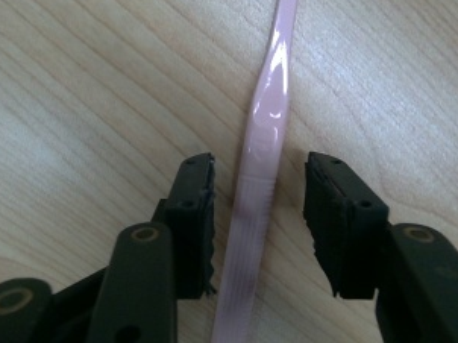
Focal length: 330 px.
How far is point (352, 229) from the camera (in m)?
0.070
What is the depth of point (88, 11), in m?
0.111
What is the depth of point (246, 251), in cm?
12.0
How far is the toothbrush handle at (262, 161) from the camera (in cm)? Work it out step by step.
True span ≈ 1.3 cm
Endpoints: (242, 158), (277, 164)
Span in pixels = √((277 - 242)² + (164 - 158)²) = 36 px
Distance from the camera = focal length · true span / span in pixels = 330 · 1.3 / 36 = 11.9 cm
